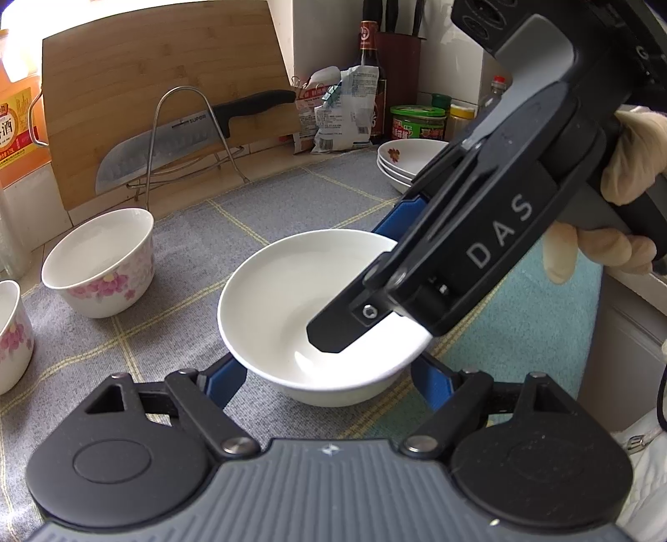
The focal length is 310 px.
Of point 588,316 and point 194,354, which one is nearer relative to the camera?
point 194,354

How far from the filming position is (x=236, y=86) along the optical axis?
36.1 centimetres

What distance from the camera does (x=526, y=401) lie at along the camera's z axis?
73 millimetres

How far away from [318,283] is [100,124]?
331 millimetres

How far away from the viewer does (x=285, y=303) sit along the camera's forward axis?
190 millimetres

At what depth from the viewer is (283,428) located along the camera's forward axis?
15.5 cm

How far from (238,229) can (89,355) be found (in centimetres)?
19.3

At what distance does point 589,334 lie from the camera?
0.197 meters

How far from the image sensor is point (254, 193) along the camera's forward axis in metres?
0.378

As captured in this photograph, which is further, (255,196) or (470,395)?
(255,196)

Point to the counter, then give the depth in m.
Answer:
[271,167], 0.451 m

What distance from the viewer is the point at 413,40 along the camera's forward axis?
1.526ft

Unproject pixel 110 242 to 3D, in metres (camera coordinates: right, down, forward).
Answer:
(-0.208, -0.035, 0.240)

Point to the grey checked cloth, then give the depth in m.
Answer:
(188, 259), 0.269 m

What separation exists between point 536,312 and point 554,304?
0.030 meters

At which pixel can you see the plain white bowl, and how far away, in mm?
(275, 300), 186 mm

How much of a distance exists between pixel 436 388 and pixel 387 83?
0.575m

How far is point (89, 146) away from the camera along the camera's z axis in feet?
0.845

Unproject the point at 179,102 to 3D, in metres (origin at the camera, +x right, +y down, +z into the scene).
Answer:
(-0.190, -0.223, 0.310)

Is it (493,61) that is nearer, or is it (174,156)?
(174,156)
